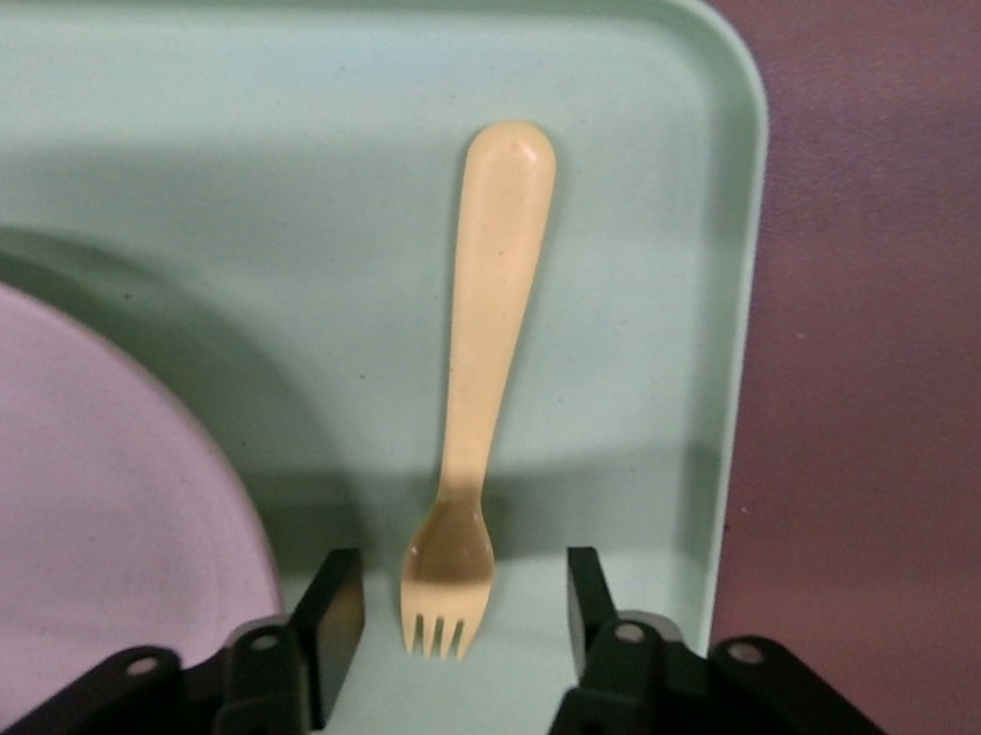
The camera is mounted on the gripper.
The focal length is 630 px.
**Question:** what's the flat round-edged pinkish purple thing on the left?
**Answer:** it looks like a plate, only partly in view.

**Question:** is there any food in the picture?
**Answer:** no, none in view

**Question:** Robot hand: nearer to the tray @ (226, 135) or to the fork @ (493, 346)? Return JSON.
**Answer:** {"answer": "fork"}

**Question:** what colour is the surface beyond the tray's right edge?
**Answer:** a dark reddish purple

